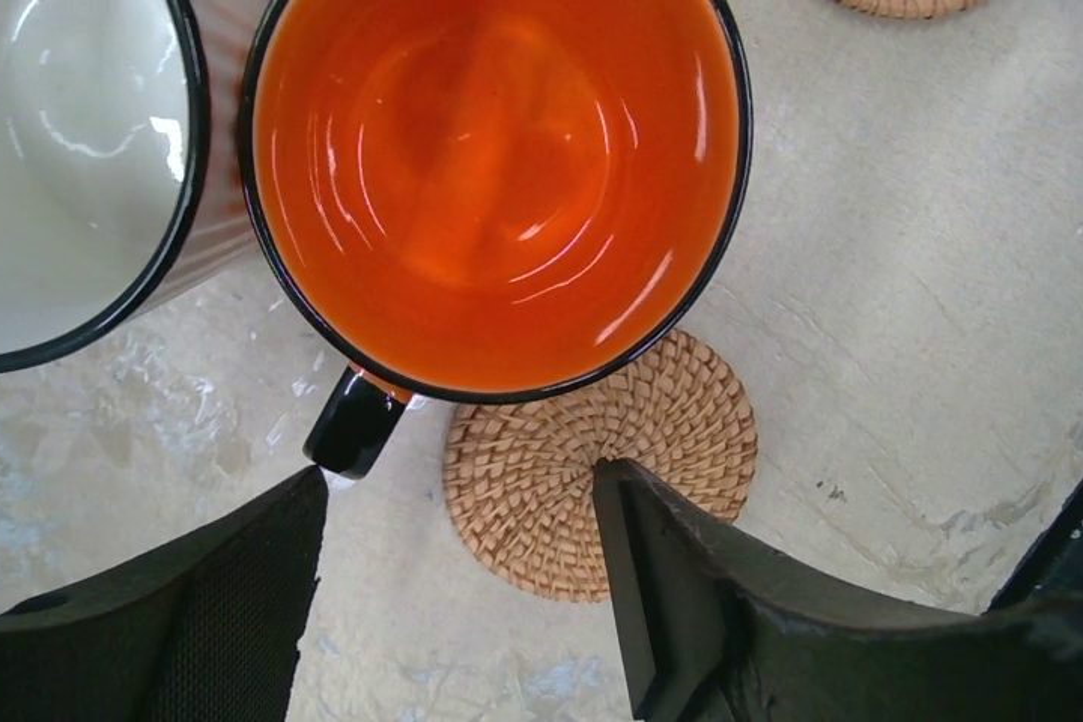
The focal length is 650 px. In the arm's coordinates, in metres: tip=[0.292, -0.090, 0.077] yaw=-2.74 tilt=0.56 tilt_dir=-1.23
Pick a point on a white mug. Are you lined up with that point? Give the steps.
White mug: at (51, 196)
Going straight down, the gripper lands at: (473, 388)
Offset right in the picture ≈ -0.122 m
Offset up in the picture ≈ 0.061 m
Picture right, in the arm's axes = (cos(yaw), sin(yaw)) = (cos(-2.74), sin(-2.74)) = (-0.920, -0.391)
Picture up, in the arm's axes = (-sin(yaw), cos(yaw)) = (0.391, -0.920)
Move = offset right · picture right + offset up · picture up = -0.122 · (-0.920, -0.391) + 0.061 · (0.391, -0.920) = (0.136, -0.008) m
Target = tip + move = (0.292, -0.090) + (0.136, -0.008) = (0.428, -0.098) m
Distance to move = √(0.136² + (-0.008)²) = 0.136 m
Lined up (within 0.02 m)? 0.136 ≥ 0.02, so no
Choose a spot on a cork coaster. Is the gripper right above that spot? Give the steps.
Cork coaster: at (662, 414)
Going straight down, the gripper lands at: (473, 388)
Offset right in the picture ≈ 0.062 m
Offset up in the picture ≈ -0.008 m
Picture right, in the arm's axes = (cos(yaw), sin(yaw)) = (cos(-2.74), sin(-2.74)) = (-0.920, -0.391)
Picture up, in the arm's axes = (-sin(yaw), cos(yaw)) = (0.391, -0.920)
Move = offset right · picture right + offset up · picture up = 0.062 · (-0.920, -0.391) + (-0.008) · (0.391, -0.920) = (-0.060, -0.017) m
Target = tip + move = (0.292, -0.090) + (-0.060, -0.017) = (0.232, -0.107) m
Distance to move = √((-0.060)² + (-0.017)²) = 0.062 m
Lined up (within 0.02 m)? 0.062 ≥ 0.02, so no
